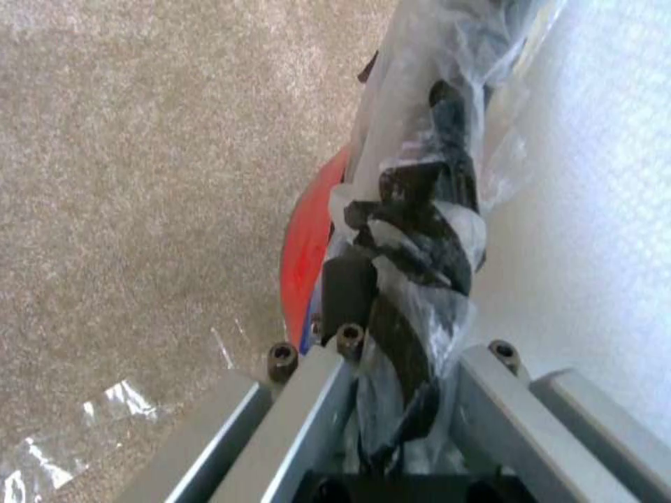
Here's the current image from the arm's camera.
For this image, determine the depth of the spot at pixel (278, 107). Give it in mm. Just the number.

460

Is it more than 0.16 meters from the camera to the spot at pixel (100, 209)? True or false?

true

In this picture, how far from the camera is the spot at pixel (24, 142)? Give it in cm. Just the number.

34.5

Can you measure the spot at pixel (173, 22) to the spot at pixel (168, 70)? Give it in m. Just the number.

0.055

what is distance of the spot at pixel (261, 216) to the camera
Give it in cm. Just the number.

41.5

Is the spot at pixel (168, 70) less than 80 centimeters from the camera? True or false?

true

